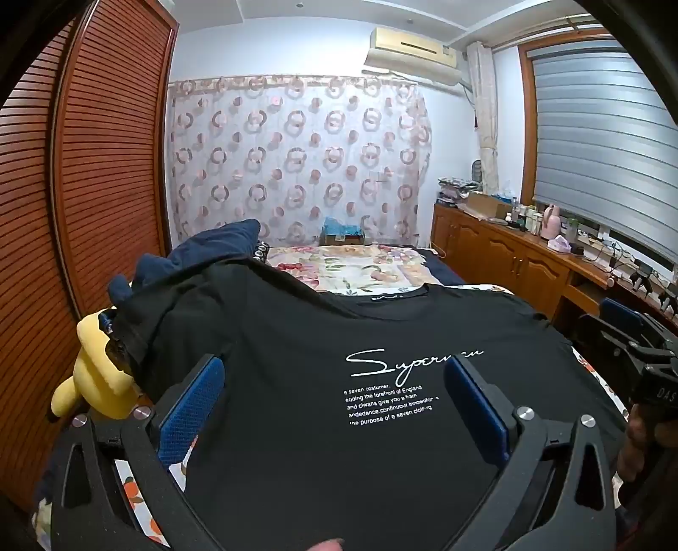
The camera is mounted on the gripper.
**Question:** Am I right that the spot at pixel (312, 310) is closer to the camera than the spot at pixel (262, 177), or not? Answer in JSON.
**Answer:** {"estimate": true}

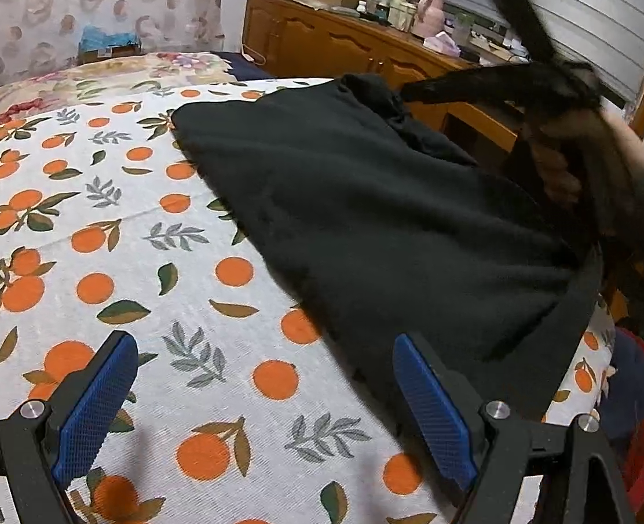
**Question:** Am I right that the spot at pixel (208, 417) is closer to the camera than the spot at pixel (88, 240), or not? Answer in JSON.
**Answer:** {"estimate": true}

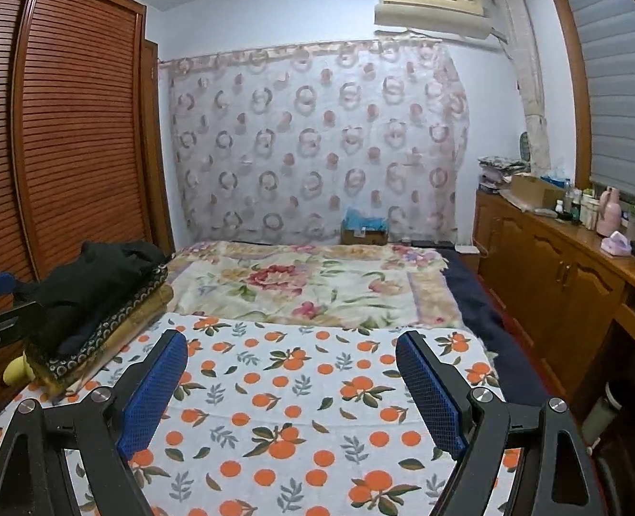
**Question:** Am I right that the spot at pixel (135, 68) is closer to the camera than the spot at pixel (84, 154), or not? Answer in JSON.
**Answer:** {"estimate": false}

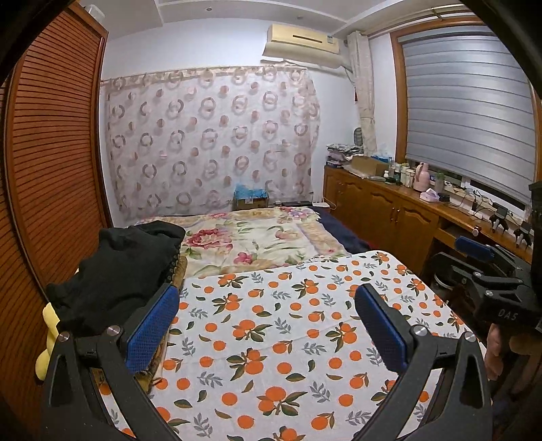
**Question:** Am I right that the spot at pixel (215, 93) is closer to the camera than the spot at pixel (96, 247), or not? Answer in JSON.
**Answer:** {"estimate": false}

